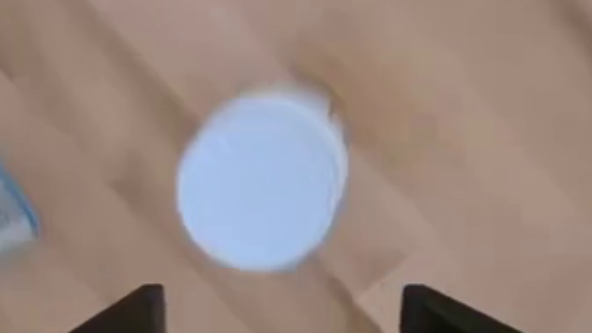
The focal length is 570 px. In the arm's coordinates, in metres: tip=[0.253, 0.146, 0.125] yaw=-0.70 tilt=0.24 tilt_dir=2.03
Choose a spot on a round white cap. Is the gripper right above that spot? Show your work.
Round white cap: at (261, 177)
Going straight down, the gripper lands at: (308, 241)
Error right in the picture: about -0.013 m
Error up in the picture: about 0.015 m
Picture right, in the arm's axes = (cos(yaw), sin(yaw)) = (cos(-0.70), sin(-0.70)) = (0.765, -0.644)
Picture up, in the arm's axes = (-sin(yaw), cos(yaw)) = (0.644, 0.765)
Move = error right * picture right + error up * picture up = -0.013 * (0.765, -0.644) + 0.015 * (0.644, 0.765) = (0.000, 0.020) m
Target = tip + move = (0.253, 0.146) + (0.000, 0.020) = (0.253, 0.166) m
Length of the move = sqrt(0.000^2 + 0.020^2) = 0.02000 m
Lined up (within 0.02 m)? 0.02000 >= 0.02, so no
